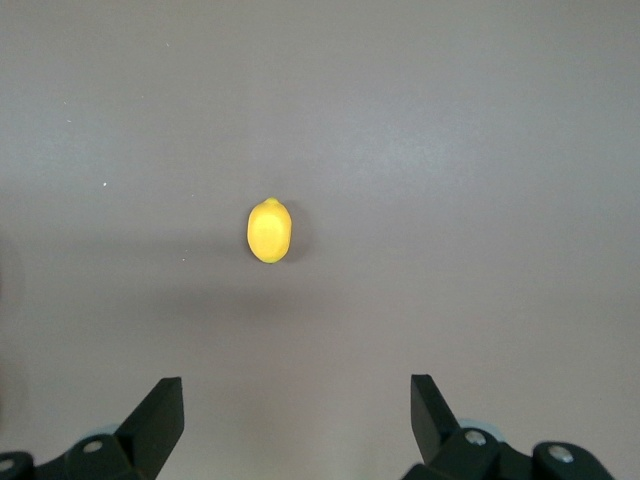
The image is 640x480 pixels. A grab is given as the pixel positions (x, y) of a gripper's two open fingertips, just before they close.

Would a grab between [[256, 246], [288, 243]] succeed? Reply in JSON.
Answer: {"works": false, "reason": "too_narrow"}

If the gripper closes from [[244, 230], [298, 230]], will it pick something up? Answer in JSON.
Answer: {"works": true}

